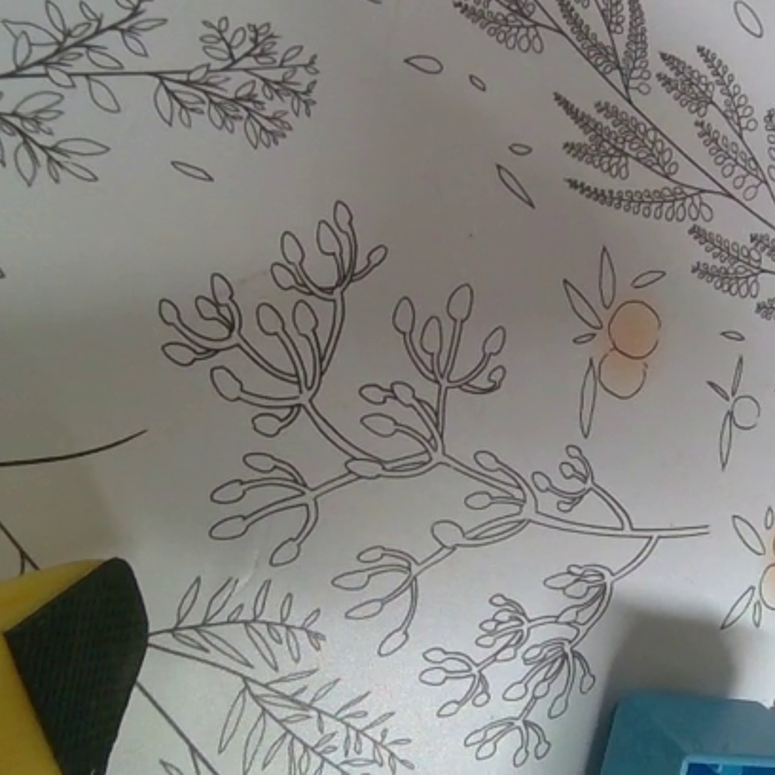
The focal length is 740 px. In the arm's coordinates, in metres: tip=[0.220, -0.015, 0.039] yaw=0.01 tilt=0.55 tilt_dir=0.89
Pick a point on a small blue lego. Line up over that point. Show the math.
Small blue lego: pixel (664, 732)
Where the gripper would land: (432, 526)
Error right in the picture ≈ 0.034 m
Error up in the picture ≈ -0.034 m
Picture right, in the arm's axes = (cos(yaw), sin(yaw)) = (cos(0.01), sin(0.01)) = (1.000, 0.010)
Picture up, in the arm's axes = (-sin(yaw), cos(yaw)) = (-0.010, 1.000)
Move = error right × picture right + error up × picture up = 0.034 × (1.000, 0.010) + (-0.034) × (-0.010, 1.000) = (0.034, -0.034) m
Target = tip + move = (0.220, -0.015) + (0.034, -0.034) = (0.254, -0.049) m
Length of the move = √(0.034² + (-0.034)²) = 0.048 m
Already lined up (within 0.02 m)? 0.048 ≥ 0.02, so no
